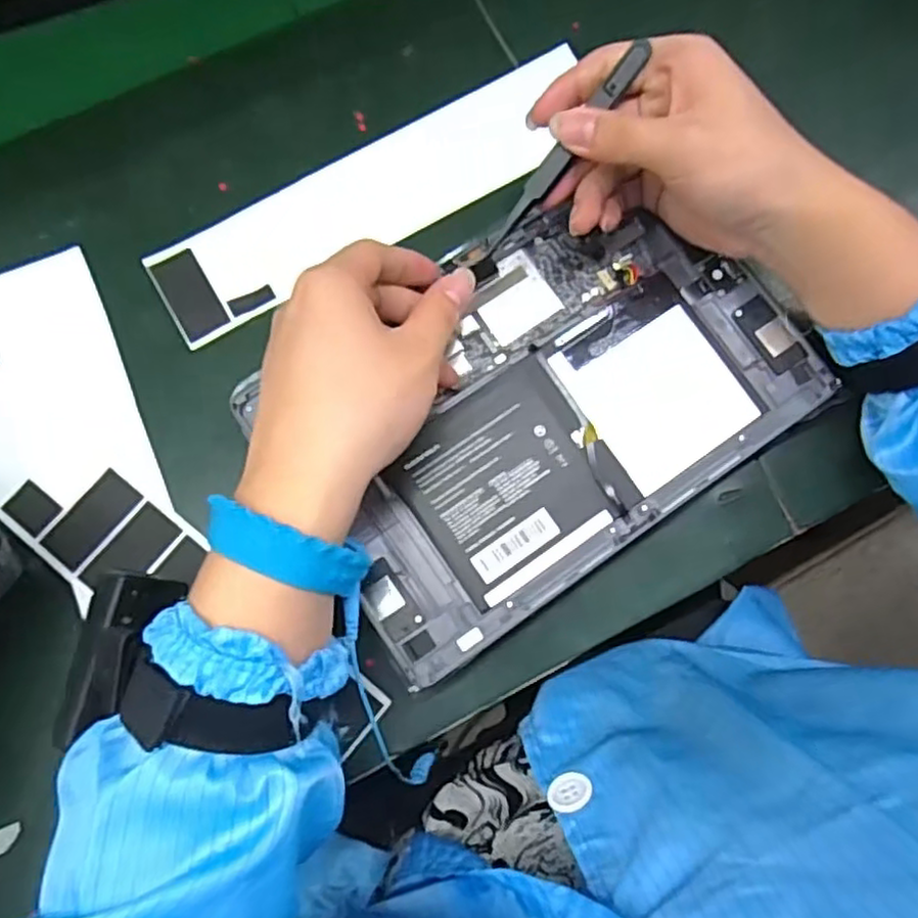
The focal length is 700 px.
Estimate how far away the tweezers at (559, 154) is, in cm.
31.8
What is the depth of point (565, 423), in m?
0.344
